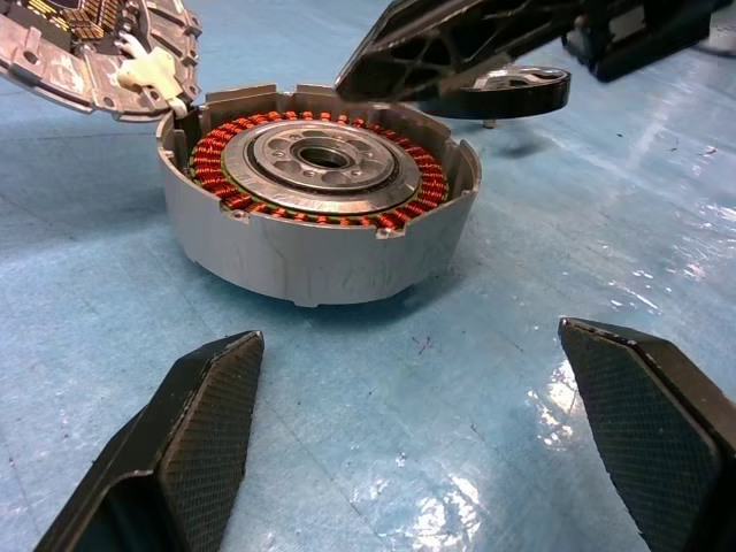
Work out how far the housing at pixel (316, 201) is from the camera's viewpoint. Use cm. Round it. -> Roughly 12 cm.
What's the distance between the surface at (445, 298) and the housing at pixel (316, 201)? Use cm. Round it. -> Looks like 5 cm.
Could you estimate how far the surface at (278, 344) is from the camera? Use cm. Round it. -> Roughly 12 cm from the viewpoint.
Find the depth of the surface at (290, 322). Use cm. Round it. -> Approximately 13 cm.
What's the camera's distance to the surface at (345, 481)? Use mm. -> Maybe 97 mm.
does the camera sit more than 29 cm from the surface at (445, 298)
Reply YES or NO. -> NO
